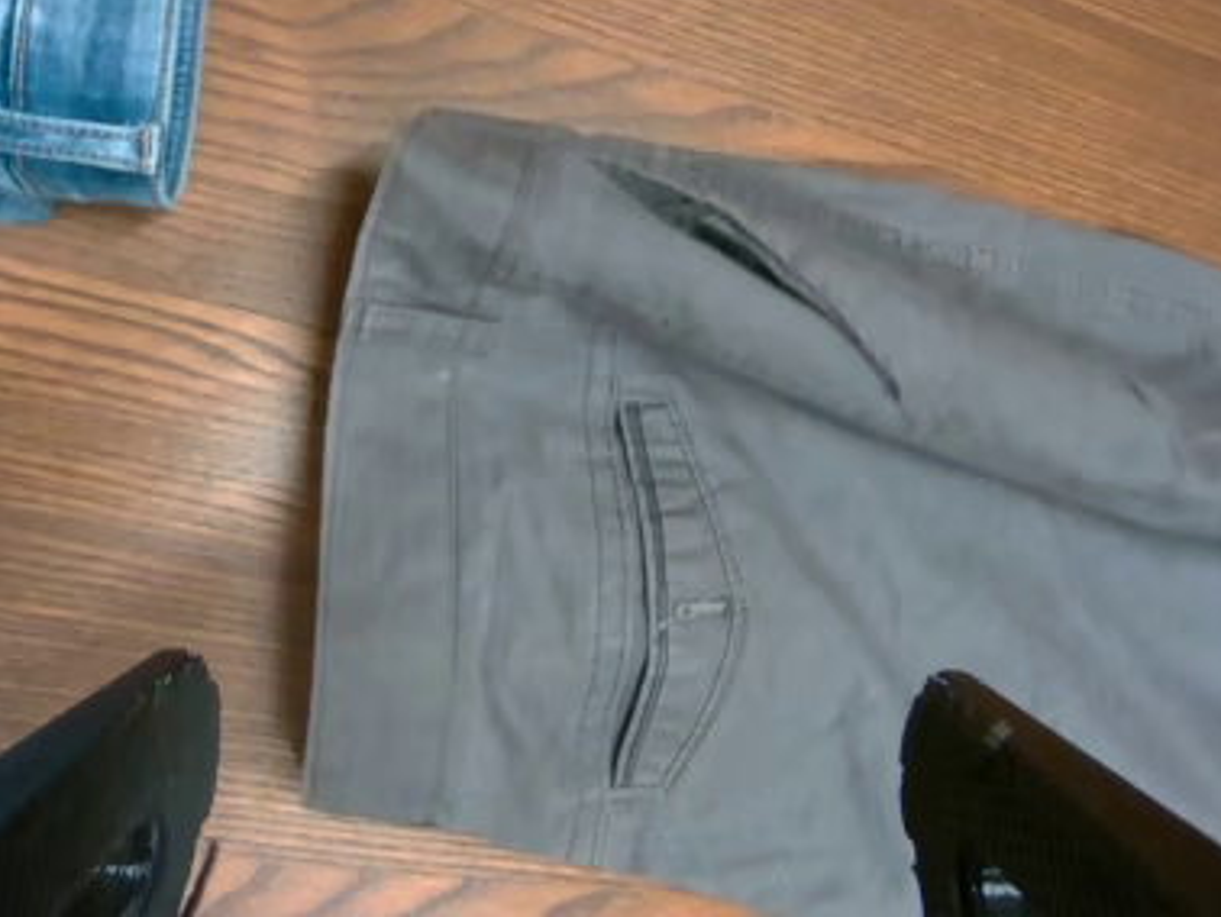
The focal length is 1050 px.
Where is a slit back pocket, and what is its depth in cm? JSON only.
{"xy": [689, 608], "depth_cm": 34.3}
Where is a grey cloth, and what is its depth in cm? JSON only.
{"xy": [805, 434], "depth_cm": 37.2}
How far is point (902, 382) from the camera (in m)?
0.378
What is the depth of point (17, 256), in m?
0.311
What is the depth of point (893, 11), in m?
0.428
